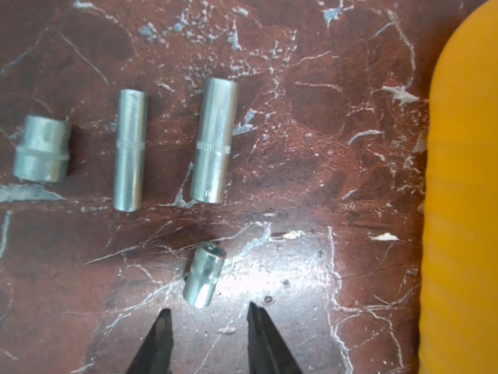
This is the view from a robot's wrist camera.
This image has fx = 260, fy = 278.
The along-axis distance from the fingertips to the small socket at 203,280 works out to 0.021 m.
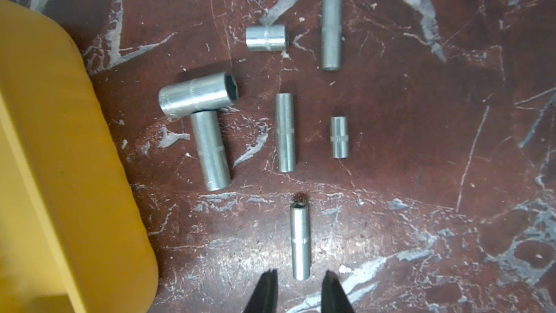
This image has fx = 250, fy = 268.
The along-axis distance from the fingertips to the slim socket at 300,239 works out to 0.056 m.
